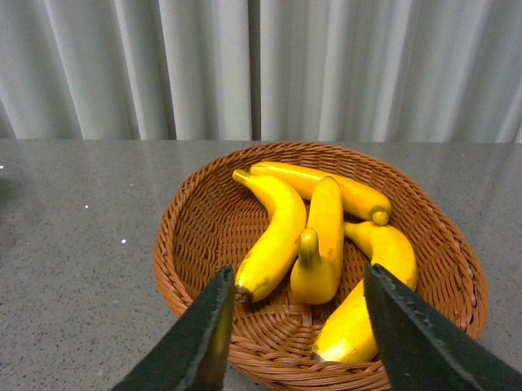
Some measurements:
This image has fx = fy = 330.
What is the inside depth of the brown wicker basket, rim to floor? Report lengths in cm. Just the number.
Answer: 6.1
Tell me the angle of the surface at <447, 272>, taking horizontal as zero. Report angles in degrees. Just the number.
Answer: 68
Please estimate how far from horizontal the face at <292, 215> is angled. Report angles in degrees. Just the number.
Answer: 8
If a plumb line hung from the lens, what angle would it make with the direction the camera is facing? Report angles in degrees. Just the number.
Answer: 60
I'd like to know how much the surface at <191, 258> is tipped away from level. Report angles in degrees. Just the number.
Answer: 60
